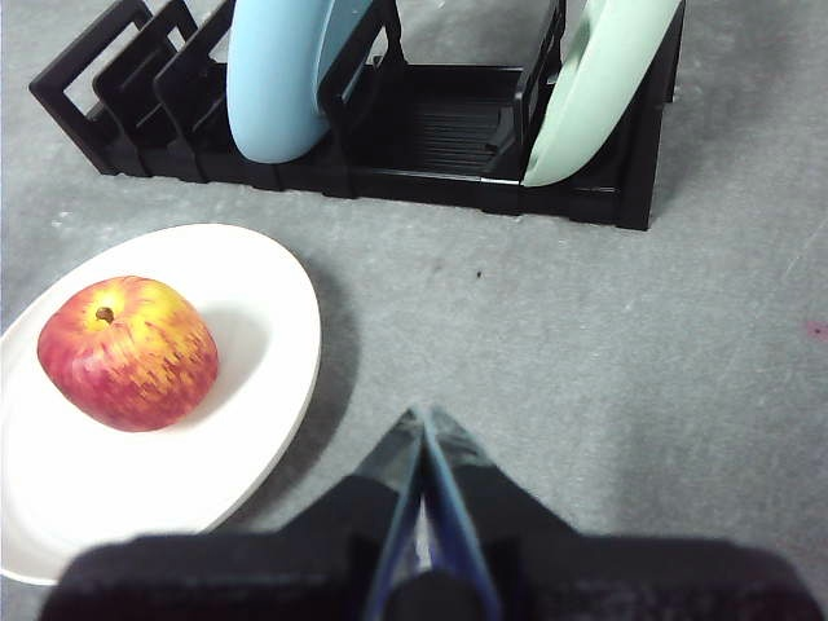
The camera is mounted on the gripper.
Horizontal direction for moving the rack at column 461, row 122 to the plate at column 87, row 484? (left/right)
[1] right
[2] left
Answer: 2
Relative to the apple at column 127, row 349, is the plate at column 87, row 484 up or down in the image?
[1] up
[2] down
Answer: 2
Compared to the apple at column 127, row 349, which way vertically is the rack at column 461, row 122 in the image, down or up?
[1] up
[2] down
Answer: 1
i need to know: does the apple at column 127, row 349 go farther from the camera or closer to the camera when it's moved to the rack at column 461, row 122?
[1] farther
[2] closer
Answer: 1
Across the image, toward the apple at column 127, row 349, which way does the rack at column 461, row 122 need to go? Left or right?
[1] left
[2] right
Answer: 1
